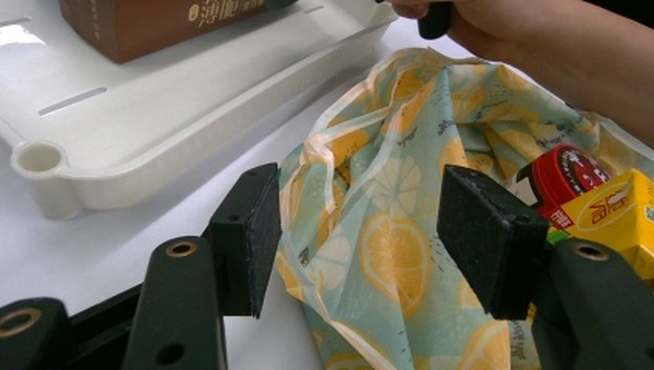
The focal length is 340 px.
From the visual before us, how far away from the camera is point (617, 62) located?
0.765ft

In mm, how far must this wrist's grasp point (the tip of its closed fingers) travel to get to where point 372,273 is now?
47

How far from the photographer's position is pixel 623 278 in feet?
0.199

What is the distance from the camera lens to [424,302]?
0.458 feet

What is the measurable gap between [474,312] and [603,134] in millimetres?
253

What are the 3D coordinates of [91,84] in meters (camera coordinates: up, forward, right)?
(0.058, 0.191, -0.135)

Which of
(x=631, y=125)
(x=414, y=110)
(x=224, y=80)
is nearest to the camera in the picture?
(x=414, y=110)

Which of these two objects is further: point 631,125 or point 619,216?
point 631,125

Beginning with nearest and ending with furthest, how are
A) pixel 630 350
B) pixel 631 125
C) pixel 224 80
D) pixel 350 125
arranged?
pixel 630 350 < pixel 350 125 < pixel 224 80 < pixel 631 125

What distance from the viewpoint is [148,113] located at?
0.645 ft

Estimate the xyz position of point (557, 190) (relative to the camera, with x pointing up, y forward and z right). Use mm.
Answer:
(-3, 204, 141)

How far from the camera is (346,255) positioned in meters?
0.150

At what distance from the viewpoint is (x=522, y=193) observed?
22.4 centimetres

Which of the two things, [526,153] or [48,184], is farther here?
[526,153]

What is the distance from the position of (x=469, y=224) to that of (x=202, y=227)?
136mm

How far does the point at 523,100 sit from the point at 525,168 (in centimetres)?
7.2

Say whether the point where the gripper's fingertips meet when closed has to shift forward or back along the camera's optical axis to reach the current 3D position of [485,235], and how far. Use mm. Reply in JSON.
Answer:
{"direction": "back", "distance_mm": 32}

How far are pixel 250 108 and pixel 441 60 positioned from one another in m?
0.151

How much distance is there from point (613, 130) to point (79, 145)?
38.6 centimetres

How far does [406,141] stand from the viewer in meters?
0.189

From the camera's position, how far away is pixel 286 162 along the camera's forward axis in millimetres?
198

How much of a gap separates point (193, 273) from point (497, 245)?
0.211 ft

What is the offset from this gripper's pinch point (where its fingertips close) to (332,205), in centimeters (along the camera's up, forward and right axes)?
(-0.9, 6.5, -0.7)

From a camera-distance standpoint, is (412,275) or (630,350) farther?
(412,275)

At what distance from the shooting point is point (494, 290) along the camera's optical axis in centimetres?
7.6

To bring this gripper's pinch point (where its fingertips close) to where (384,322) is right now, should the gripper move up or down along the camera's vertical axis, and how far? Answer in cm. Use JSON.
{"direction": "down", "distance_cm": 5.1}

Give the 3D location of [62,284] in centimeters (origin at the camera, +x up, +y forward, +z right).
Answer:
(-4.2, 13.9, -11.1)
